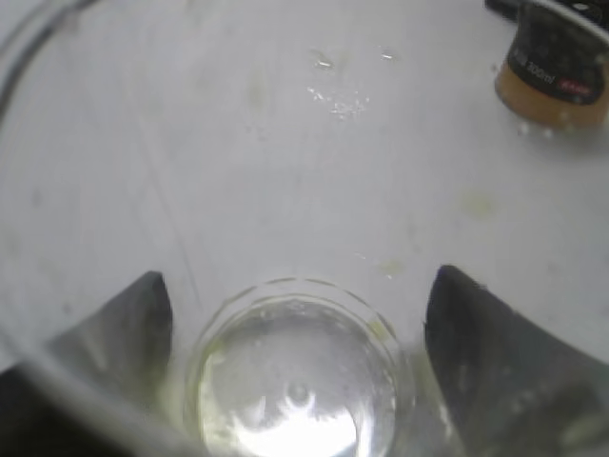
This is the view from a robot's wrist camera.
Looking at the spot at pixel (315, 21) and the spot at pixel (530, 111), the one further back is the spot at pixel (315, 21).
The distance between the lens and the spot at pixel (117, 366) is 87 mm.
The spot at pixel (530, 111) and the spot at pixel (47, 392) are 191 mm apart.
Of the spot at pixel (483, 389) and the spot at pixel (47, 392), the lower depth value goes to the spot at pixel (47, 392).
